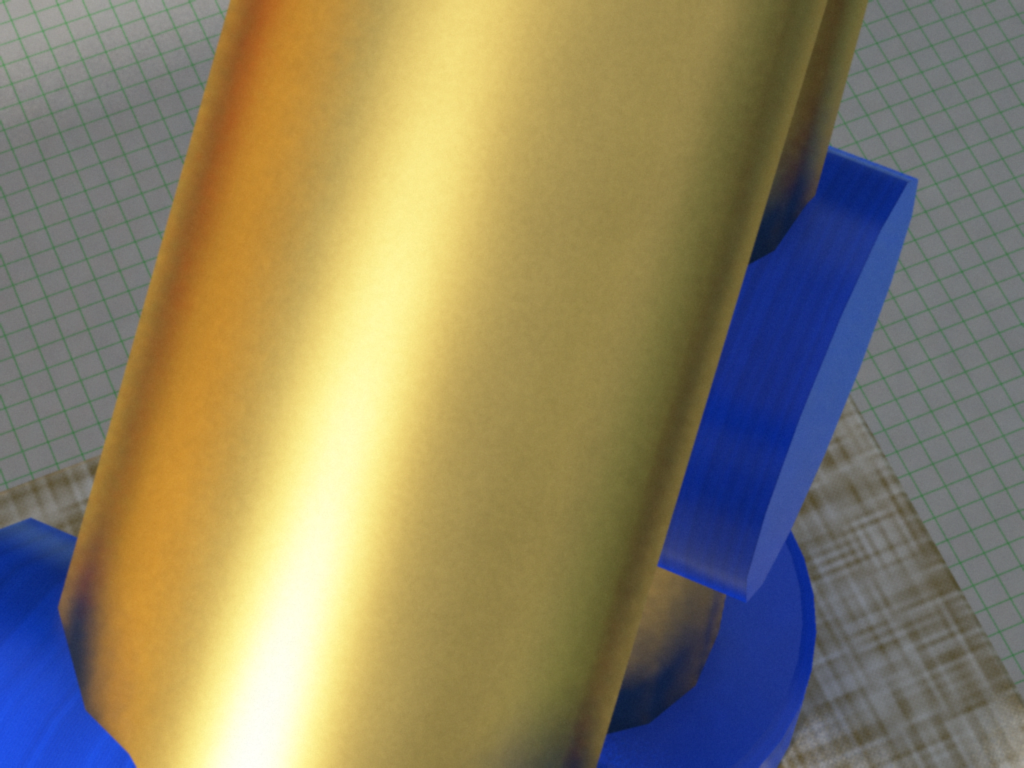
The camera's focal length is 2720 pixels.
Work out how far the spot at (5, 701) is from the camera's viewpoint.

0.321 m

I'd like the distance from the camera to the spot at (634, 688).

0.661 m

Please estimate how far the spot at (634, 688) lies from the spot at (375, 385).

0.363 m

